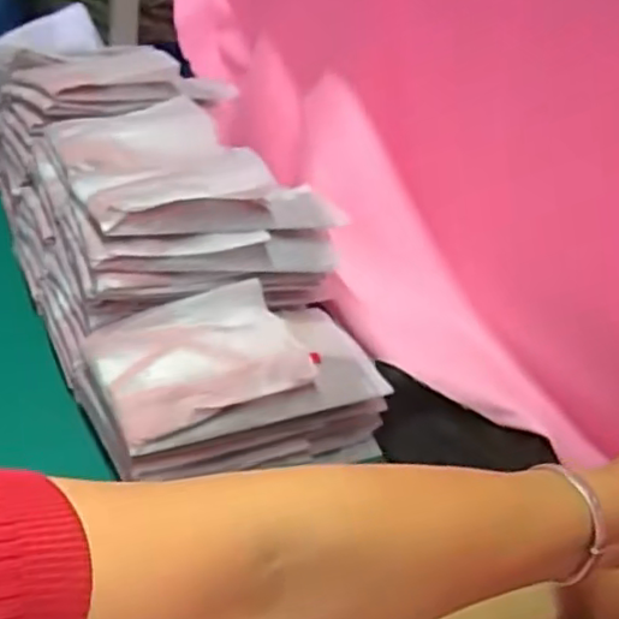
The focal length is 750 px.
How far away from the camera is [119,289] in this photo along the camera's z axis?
557mm

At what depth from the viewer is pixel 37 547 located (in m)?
0.210

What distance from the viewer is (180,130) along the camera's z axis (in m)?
0.697

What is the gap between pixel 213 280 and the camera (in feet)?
1.943

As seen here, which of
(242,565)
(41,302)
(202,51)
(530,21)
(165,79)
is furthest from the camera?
(202,51)

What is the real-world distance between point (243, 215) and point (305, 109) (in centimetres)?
26.5

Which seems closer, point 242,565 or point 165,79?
point 242,565

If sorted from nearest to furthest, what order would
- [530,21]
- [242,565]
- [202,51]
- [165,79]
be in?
[242,565] → [530,21] → [165,79] → [202,51]

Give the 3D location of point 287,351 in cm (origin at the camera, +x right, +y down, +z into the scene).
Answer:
(-1.8, 3.2, 56.2)

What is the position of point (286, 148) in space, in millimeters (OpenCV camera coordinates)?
(-34, -211, 1003)

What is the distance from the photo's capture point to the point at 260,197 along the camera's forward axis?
1.984 ft

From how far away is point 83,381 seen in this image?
0.582 metres

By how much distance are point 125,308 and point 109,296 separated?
23 mm

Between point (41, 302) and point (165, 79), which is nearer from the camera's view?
point (41, 302)

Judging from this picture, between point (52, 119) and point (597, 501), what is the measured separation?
60.1cm

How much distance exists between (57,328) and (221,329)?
151 millimetres

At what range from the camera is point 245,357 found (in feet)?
1.788

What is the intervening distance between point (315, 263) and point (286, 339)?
8.0cm

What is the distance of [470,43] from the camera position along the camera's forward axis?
63.3 centimetres

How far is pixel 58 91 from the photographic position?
73.3 centimetres

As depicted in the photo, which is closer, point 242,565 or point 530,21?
point 242,565

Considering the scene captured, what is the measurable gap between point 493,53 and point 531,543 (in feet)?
1.319

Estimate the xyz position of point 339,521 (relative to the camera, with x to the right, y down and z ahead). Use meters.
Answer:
(0.011, 0.083, 0.293)
